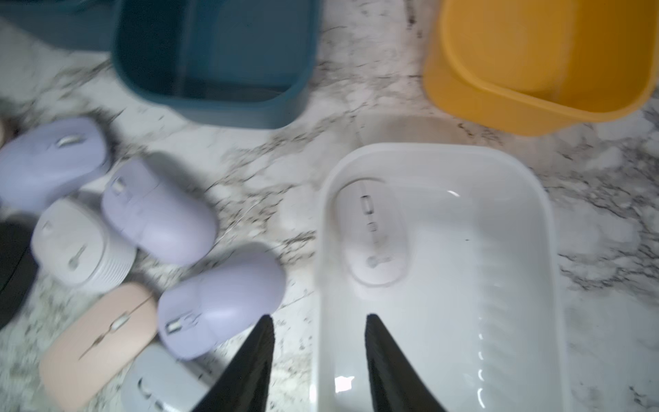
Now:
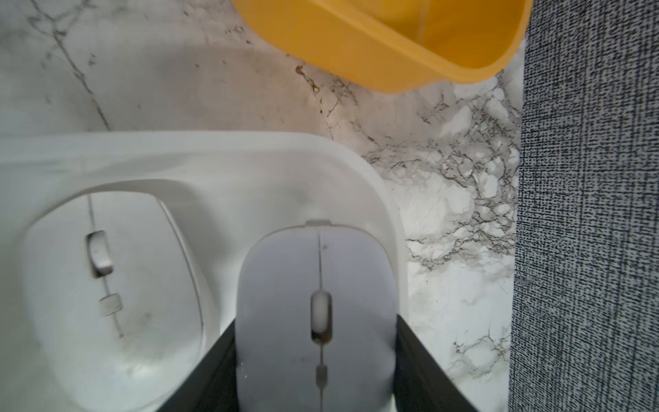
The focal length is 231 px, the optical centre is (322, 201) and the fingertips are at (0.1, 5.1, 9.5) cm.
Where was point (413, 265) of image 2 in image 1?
[563, 278]
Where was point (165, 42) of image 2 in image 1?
[391, 116]
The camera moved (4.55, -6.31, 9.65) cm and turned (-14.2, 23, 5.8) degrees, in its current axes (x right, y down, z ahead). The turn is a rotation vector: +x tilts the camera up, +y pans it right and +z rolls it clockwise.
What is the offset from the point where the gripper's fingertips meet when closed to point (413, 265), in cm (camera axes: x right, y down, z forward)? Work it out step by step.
Same point in image 1: (563, 278)
Lens distortion: small
Corrected for the turn = (563, 278) rotated by (14.2, -23, -5.8) degrees = (419, 193)
Shift in y = 193 - 265 = -72 px
Pixels from centre = 193 - 201 = -8 px
Depth = (focal length * move down - pixels from centre * move ahead) / shift = (231 * (-6.31) - (-8) * 9.65) / (-72) = (-1457.61 - (-77.2)) / (-72) = -1380.41 / (-72) = 19.2 cm
Right of the camera ≈ 7.6 cm
Down from the camera ≈ 5.0 cm
From the fingertips = (right, down, depth) - fingertips = (7.6, 5.0, 19.2) - (0.1, 5.1, 9.5) = (7.5, -0.1, 9.7) cm
Is that point where the fingertips would close? no
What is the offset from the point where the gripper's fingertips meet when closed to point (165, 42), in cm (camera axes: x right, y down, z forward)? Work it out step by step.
Same point in image 1: (391, 116)
Lens distortion: small
Corrected for the turn = (391, 116) rotated by (14.2, -23, -5.8) degrees = (286, 44)
Shift in x = 286 - 165 = 121 px
Pixels from centre = 286 - 322 = -36 px
Depth = (focal length * move right - pixels from centre * move ahead) / shift = (231 * 4.55 - (-36) * 9.65) / 121 = (1051.05 - (-347.4)) / 121 = 1398.45 / 121 = 11.6 cm
Right of the camera ≈ -7.9 cm
Down from the camera ≈ -7.4 cm
From the fingertips = (right, down, depth) - fingertips = (-7.9, -7.4, 11.6) - (0.1, 5.1, 9.5) = (-8.0, -12.5, 2.1) cm
Is that point where the fingertips would close? no
